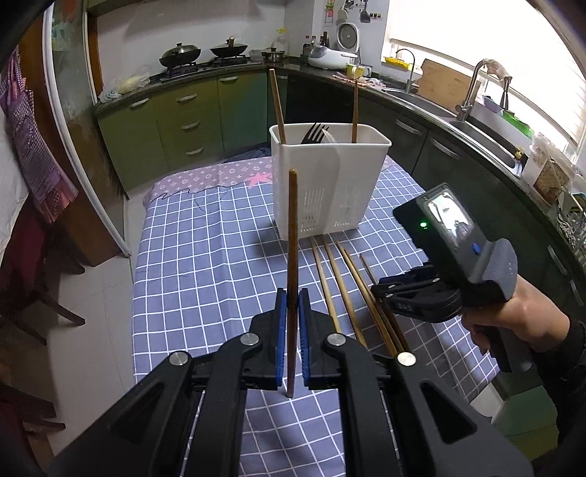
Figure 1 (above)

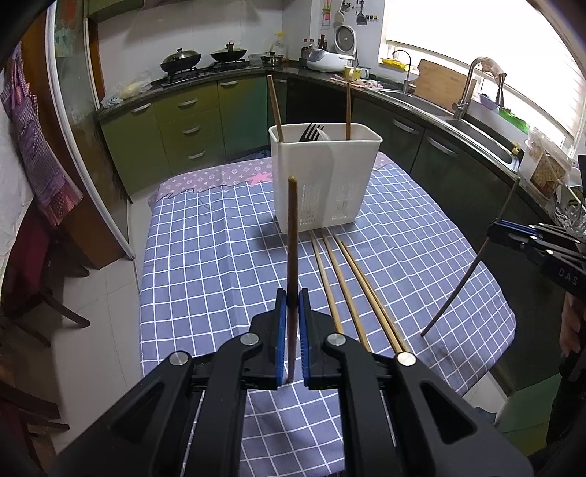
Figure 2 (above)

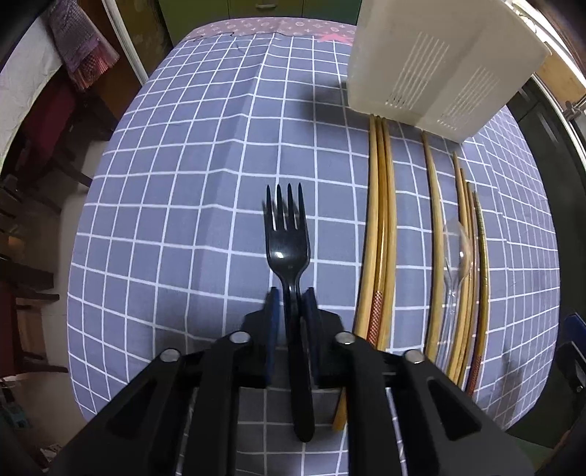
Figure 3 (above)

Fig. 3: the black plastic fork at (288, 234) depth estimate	13cm
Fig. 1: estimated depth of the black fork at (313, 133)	27cm
